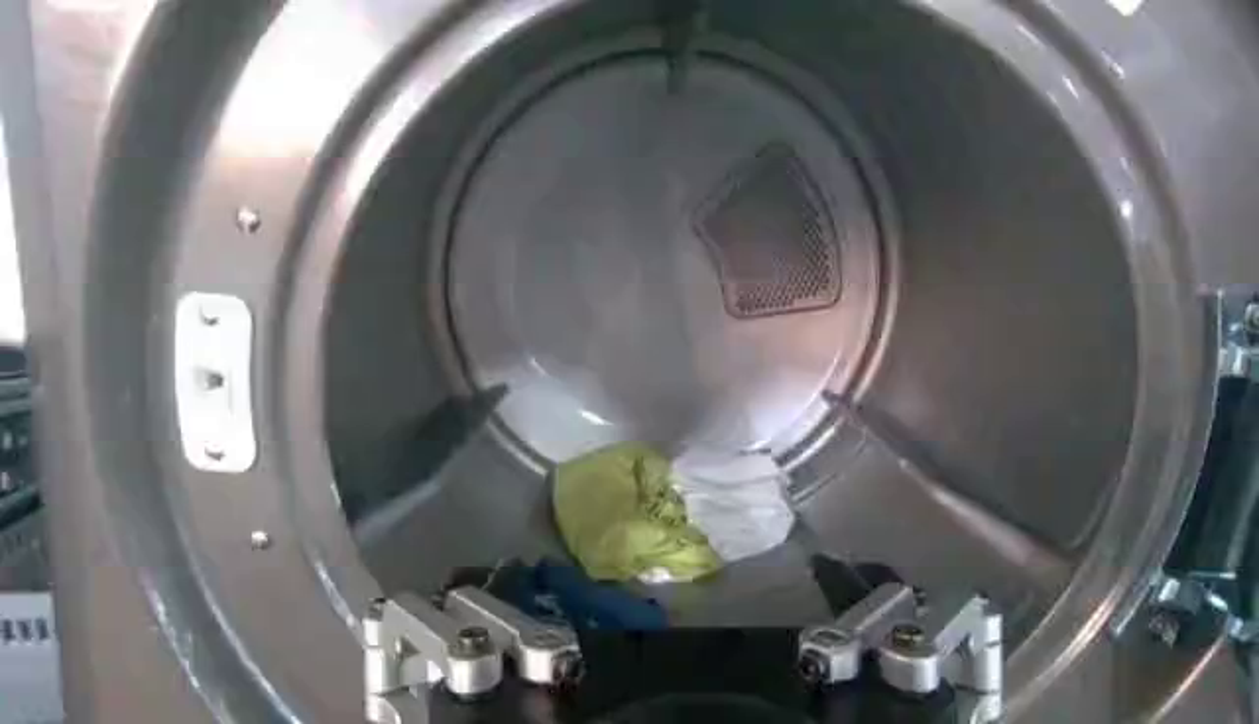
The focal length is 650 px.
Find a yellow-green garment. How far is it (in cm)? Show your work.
Position in the image: (626, 532)
Endpoints: (573, 552), (679, 496)
Apparent size = √((679 - 573)² + (552 - 496)²) = 120 px
Physical size ≈ 1.4 cm
Depth = focal length × physical size / apparent size = 650 × 1.4 / 120 = 7.6 cm
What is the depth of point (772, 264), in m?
0.085
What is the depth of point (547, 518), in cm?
7.9
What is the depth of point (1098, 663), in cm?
3.1
